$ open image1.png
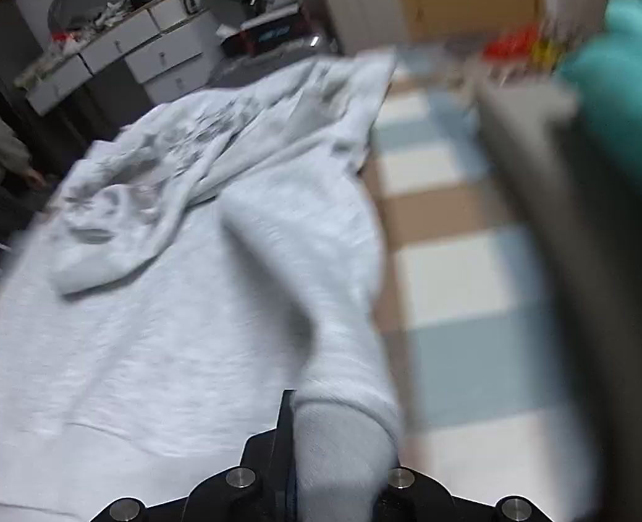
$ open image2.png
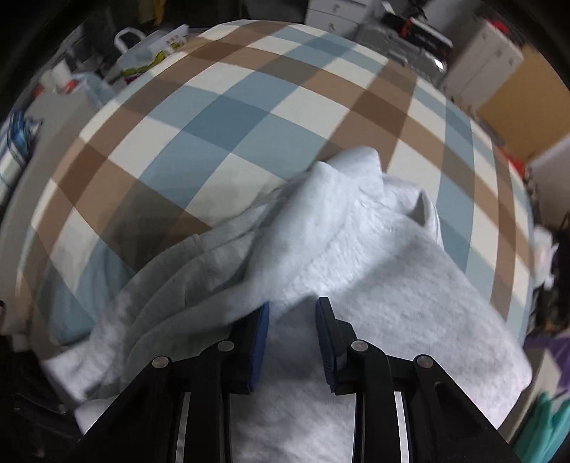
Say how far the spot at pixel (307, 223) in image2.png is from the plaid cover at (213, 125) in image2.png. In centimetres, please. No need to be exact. Best guess: 15 cm.
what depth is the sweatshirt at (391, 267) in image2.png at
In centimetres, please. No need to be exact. Its depth is about 14 cm.
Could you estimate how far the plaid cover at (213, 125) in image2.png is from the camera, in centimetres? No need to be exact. I'd estimate 18 cm.
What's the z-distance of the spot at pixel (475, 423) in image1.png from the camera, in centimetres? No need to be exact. Roughly 15 cm from the viewpoint.
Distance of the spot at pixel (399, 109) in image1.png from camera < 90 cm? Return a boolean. True
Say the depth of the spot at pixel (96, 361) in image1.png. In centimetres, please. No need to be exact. Depth: 25 cm.
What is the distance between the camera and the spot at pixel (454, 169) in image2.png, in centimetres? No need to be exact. I'd say 21 cm.
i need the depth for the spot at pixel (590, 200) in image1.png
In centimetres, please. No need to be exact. It's roughly 16 cm from the lens.
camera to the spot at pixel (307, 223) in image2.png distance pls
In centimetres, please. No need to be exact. About 12 cm from the camera.
